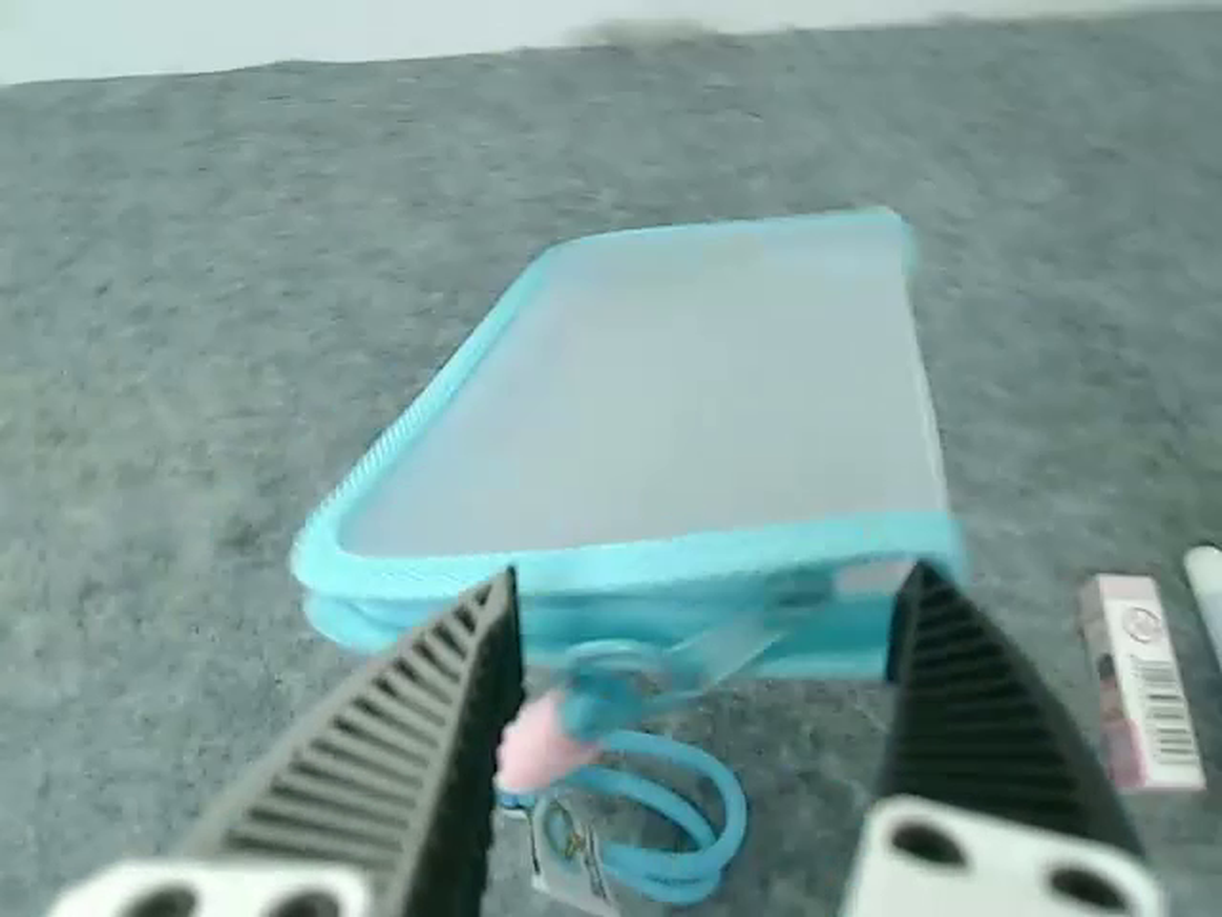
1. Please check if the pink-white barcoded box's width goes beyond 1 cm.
Yes
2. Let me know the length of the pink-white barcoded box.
5.7 cm
